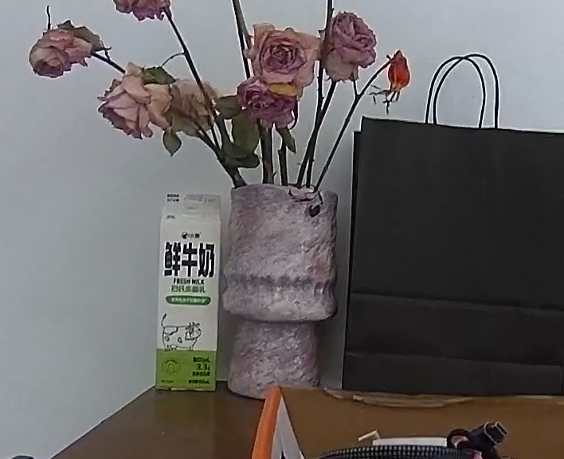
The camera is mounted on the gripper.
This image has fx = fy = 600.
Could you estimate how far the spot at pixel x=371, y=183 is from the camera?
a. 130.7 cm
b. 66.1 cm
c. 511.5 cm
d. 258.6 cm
b.
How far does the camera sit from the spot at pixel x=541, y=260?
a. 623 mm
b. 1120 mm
a.
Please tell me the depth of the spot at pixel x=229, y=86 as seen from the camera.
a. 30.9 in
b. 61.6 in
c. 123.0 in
a.
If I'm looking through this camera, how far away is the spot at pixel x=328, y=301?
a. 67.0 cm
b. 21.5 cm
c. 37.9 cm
a.
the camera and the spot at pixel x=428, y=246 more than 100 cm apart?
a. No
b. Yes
a.
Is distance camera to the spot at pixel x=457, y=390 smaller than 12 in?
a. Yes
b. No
b.
